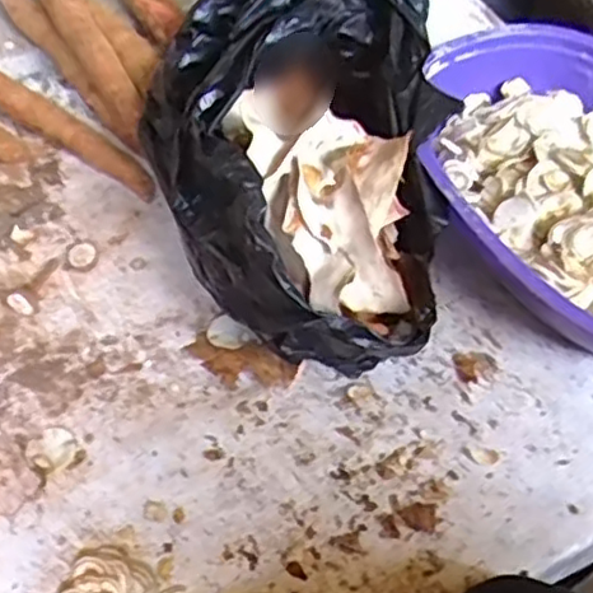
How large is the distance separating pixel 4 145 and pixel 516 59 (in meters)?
0.41

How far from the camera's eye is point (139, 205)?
1.998ft

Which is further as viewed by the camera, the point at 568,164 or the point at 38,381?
the point at 568,164

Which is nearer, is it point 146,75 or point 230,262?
point 230,262

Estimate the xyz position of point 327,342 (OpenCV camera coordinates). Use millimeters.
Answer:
(19, 29, 484)

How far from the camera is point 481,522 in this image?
0.48 metres

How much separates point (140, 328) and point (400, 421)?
7.40 inches

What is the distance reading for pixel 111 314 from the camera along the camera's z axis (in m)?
0.55

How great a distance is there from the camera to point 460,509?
48.7 cm

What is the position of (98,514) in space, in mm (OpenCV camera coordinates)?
(-119, 131, 460)

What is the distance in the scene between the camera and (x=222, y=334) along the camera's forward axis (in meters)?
0.54

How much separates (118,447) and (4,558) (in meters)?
0.09

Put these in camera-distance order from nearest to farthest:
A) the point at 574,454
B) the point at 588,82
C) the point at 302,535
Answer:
the point at 302,535 < the point at 574,454 < the point at 588,82

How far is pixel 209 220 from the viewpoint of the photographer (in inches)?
19.76

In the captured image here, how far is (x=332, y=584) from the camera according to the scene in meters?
0.45

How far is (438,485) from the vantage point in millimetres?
494

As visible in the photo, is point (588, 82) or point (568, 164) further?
point (588, 82)

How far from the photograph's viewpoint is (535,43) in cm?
64.7

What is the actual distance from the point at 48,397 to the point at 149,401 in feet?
0.22

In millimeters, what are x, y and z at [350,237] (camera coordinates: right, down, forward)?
(34, -37, 505)

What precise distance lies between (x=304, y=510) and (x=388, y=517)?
51mm

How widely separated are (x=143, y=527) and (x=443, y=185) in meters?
0.29

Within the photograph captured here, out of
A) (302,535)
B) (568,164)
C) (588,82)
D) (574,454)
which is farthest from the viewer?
(588,82)
